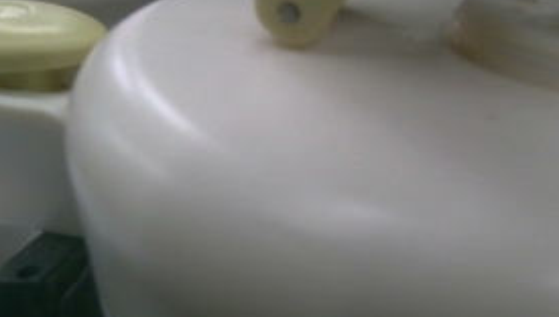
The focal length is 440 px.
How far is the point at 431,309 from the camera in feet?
0.120

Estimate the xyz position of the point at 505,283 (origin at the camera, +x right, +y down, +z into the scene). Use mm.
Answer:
(19, 11, 36)

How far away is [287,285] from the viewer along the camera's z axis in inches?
1.55

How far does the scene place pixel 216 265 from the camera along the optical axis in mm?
41

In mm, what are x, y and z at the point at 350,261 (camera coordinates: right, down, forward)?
(6, 9, 39)

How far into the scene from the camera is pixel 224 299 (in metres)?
0.041

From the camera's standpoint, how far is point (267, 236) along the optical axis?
0.133ft

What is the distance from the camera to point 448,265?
0.122ft

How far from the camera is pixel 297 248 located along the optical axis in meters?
0.040

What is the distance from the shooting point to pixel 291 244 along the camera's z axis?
4.0 cm
